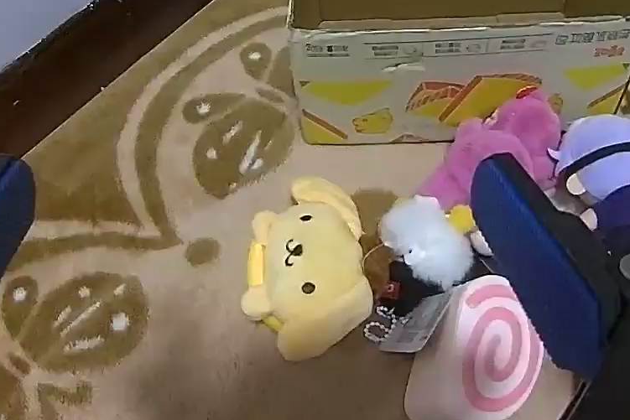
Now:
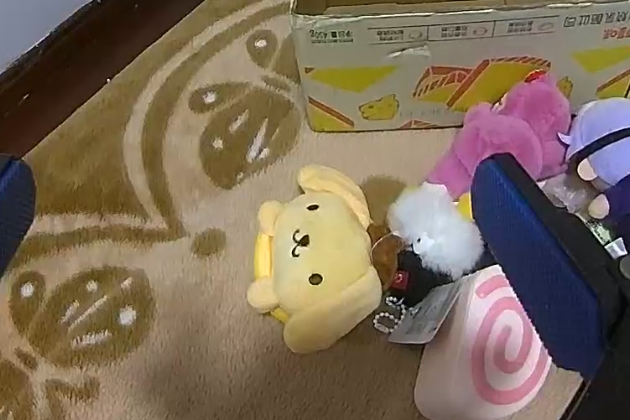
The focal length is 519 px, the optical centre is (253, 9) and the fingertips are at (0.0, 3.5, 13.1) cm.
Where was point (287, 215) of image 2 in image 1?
[280, 224]
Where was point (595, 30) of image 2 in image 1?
[586, 48]
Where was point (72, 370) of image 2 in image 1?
[65, 375]
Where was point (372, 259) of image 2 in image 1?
[363, 269]
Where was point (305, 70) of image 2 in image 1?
[300, 83]
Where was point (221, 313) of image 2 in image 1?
[215, 320]
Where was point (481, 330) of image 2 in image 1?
[471, 339]
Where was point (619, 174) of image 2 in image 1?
[607, 189]
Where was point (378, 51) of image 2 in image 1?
[373, 66]
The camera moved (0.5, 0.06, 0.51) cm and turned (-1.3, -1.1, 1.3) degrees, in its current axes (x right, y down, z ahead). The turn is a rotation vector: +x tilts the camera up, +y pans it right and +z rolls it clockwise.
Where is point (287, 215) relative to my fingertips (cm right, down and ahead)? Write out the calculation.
Match in image 1: (280, 224)
Lens distortion: too large to triangulate
Depth by eye ≈ 27.3 cm
Right of the camera ≈ 1.9 cm
Down from the camera ≈ 11.5 cm
Offset = (right, down, depth) - fingertips = (1.9, 11.5, 27.3) - (0.0, 3.5, 13.1) = (1.9, 8.0, 14.2) cm
Is that point where the fingertips would close? no
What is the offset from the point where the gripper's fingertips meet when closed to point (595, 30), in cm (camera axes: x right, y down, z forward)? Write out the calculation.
Match in image 1: (586, 48)
Lens distortion: too large to triangulate
Depth by eye ≈ 26.9 cm
Right of the camera ≈ 21.0 cm
Down from the camera ≈ 1.3 cm
Offset = (right, down, depth) - fingertips = (21.0, 1.3, 26.9) - (0.0, 3.5, 13.1) = (21.0, -2.2, 13.8) cm
Is that point where the fingertips would close? no
